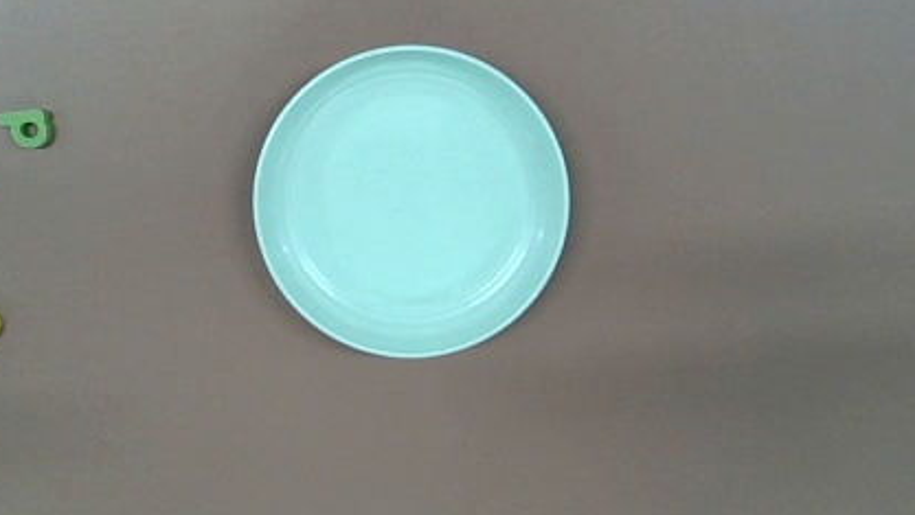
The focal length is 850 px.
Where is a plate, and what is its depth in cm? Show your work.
Location: (411, 191)
Edges: (255, 201), (567, 201)
Span in pixels = 567 − 255 = 312 px
Physical span ≈ 19.7 cm
Distance from the camera = focal length × physical span ÷ span in pixels = 850 × 19.7 ÷ 312 = 53.7 cm
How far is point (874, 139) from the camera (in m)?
0.546
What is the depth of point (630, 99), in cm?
54.3
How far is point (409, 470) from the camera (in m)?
0.594
